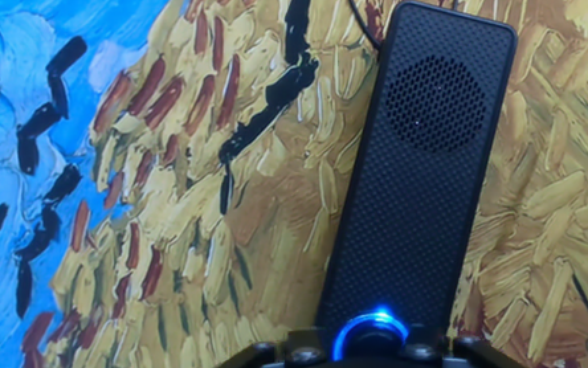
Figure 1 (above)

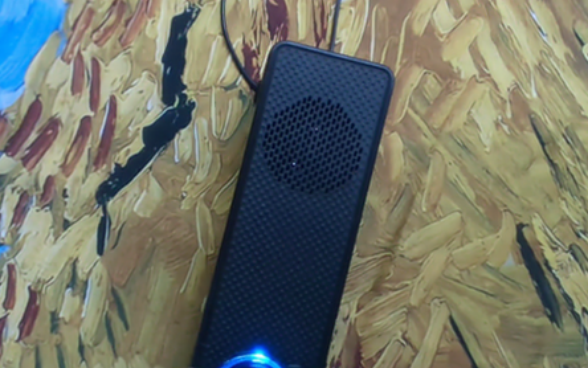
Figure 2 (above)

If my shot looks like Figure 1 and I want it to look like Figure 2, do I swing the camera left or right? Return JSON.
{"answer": "right"}
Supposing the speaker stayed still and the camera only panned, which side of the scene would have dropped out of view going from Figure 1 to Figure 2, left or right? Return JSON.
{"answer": "left"}
